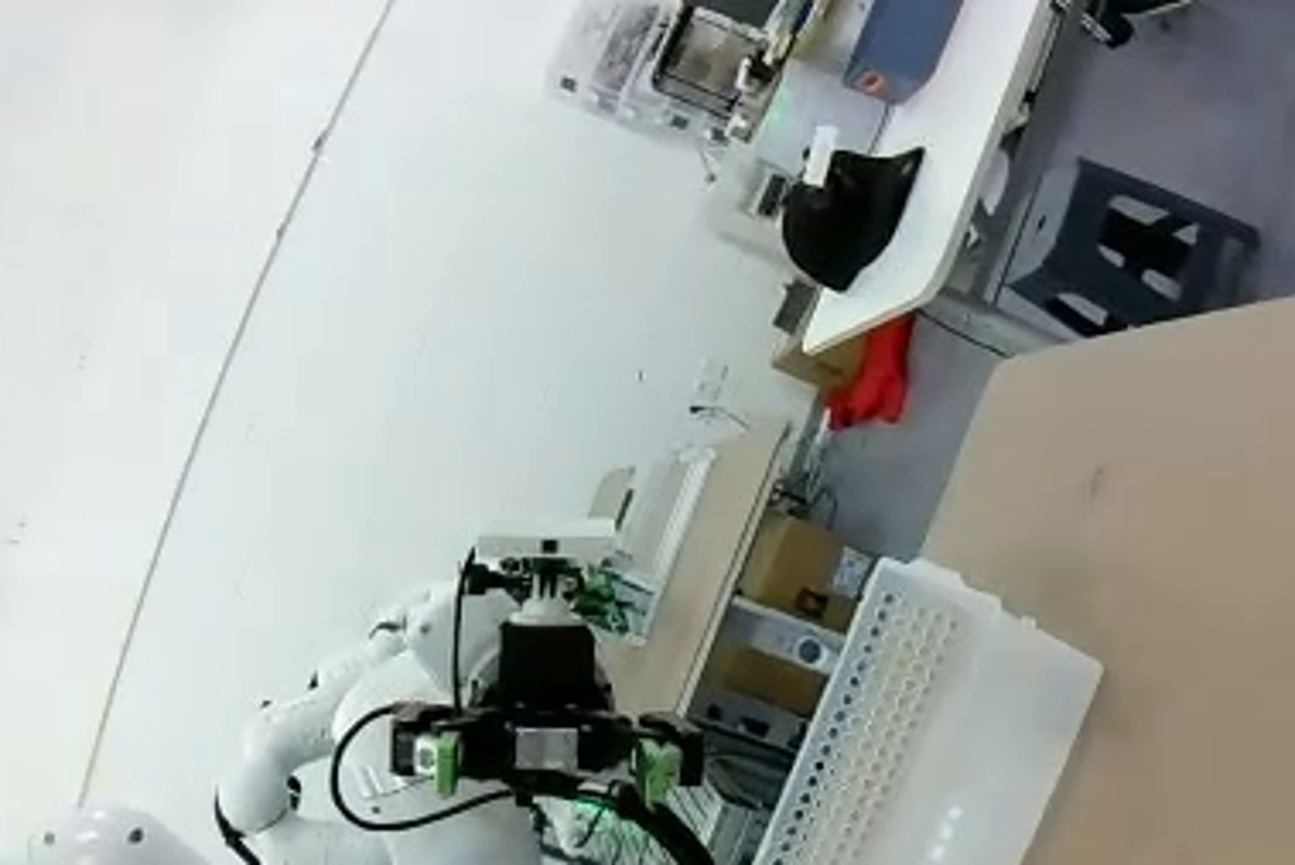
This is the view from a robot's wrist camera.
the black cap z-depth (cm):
148.5
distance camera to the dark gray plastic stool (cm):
226.0
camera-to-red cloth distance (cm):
441.9
